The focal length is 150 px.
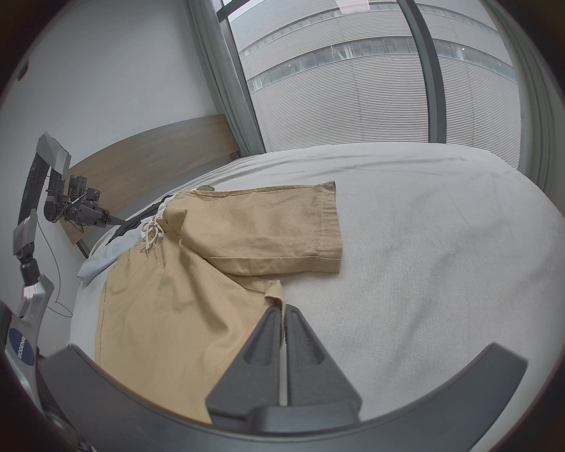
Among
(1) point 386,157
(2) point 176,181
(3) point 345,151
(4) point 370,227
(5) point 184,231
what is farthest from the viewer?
(2) point 176,181

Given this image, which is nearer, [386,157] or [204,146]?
[386,157]

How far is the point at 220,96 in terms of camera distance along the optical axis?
101.8cm

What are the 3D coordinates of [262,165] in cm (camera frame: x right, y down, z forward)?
(-8.4, -26.3, 62.1)

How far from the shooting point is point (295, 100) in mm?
931

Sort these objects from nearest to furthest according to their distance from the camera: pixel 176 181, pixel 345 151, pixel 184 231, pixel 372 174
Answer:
pixel 184 231 < pixel 372 174 < pixel 345 151 < pixel 176 181

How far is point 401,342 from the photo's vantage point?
66 millimetres

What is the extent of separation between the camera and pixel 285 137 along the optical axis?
1130mm

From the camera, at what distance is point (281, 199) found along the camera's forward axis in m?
0.30

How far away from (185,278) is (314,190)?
0.880 feet

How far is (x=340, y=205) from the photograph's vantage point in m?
0.23

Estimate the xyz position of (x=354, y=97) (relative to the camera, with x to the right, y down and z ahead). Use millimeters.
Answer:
(469, -838, 732)

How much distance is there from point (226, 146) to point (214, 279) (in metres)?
1.42

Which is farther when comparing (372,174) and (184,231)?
(372,174)

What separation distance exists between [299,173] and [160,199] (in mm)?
854

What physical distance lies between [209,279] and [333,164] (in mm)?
434

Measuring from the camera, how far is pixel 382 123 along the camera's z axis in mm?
734

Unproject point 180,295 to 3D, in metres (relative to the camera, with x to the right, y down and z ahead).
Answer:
(-0.121, 0.081, 0.152)

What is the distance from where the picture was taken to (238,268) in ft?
0.49

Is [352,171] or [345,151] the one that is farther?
[345,151]

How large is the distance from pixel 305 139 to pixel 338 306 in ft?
3.96

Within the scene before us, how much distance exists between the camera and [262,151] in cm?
125.1

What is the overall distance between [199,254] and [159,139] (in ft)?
3.79
